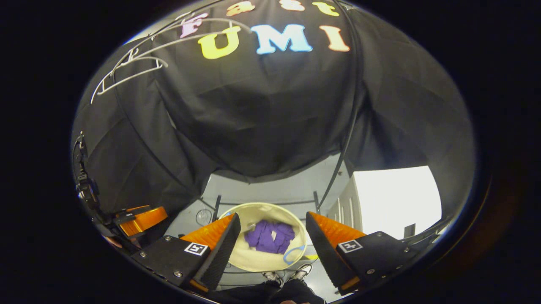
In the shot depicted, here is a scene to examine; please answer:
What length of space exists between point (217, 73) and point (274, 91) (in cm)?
41.8

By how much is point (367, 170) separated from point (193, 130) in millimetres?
1386

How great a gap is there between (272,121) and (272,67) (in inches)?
15.94

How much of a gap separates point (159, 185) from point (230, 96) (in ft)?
3.14

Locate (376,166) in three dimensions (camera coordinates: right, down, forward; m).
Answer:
(0.760, 0.089, 0.759)

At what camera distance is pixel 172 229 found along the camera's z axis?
81.6 cm

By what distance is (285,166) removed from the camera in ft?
3.51

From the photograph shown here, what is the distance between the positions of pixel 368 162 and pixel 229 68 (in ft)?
4.07

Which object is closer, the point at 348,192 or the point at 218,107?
the point at 348,192

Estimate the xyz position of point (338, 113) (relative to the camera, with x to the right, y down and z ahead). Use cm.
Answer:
(49.8, -35.5, 87.8)

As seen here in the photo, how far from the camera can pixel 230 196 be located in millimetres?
1036

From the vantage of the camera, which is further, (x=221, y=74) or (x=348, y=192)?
(x=221, y=74)

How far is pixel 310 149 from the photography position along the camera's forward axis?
1.00 meters

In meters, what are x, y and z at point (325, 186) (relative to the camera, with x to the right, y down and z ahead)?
(0.425, 0.283, 0.983)

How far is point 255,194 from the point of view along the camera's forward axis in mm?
1026

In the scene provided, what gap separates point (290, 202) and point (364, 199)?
64.5cm

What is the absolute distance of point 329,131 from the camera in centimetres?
94.9

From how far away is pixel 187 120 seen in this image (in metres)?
0.84

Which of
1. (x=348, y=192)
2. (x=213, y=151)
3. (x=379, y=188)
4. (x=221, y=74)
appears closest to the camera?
(x=379, y=188)

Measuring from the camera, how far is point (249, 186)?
3.541 ft

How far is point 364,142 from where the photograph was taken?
2.803 feet

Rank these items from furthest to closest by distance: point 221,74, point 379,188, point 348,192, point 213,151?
point 213,151
point 221,74
point 348,192
point 379,188
